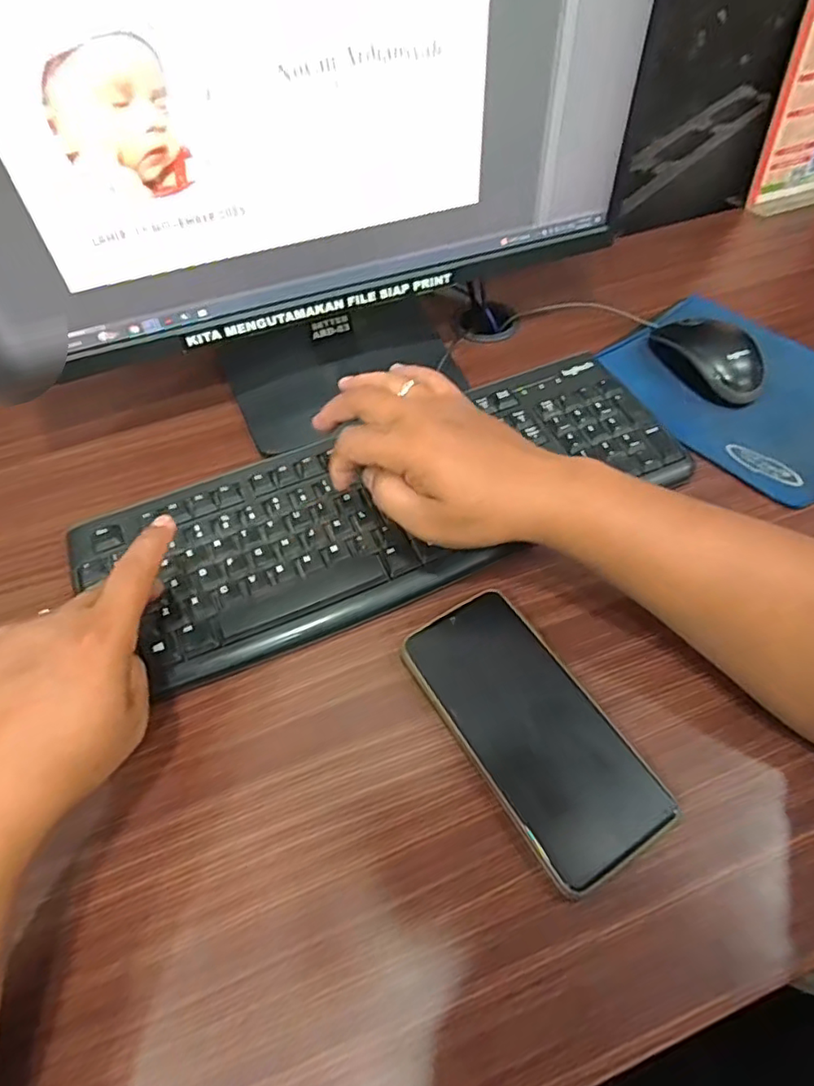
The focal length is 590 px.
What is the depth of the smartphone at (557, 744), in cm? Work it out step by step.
Edge pixels: (449, 611), (627, 859)
Physical span across the line of sight ~ 17.5 cm
Span in pixels = sqrt((627 - 449)**2 + (859 - 611)**2) = 305 px
Depth = focal length * physical span / span in pixels = 590 * 17.5 / 305 = 33.9 cm
